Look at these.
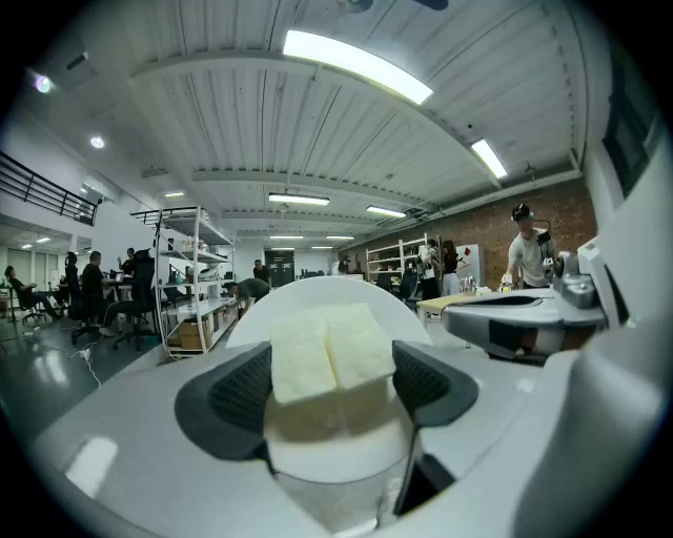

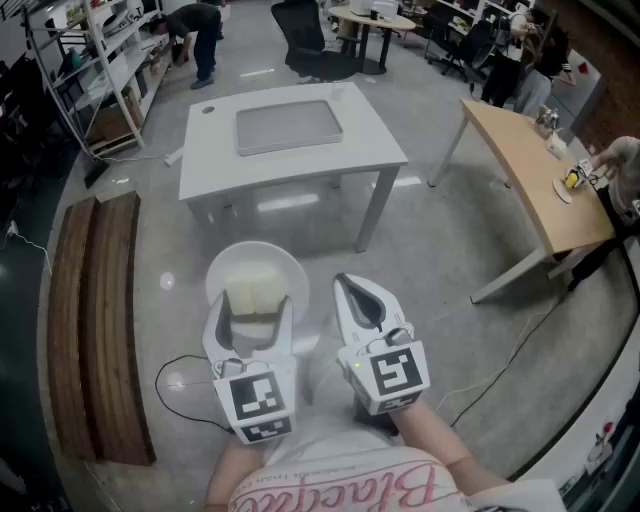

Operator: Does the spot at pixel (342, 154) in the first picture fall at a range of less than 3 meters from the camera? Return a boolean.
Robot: True
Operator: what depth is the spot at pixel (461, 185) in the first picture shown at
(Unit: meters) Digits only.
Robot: 2.39
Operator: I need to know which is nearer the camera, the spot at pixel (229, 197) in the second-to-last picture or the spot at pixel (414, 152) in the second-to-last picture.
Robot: spot at pixel (414, 152) in the second-to-last picture
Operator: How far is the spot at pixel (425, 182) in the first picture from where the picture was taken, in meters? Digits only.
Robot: 2.46
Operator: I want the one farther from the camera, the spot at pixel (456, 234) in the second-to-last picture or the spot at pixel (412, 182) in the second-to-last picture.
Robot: spot at pixel (456, 234) in the second-to-last picture
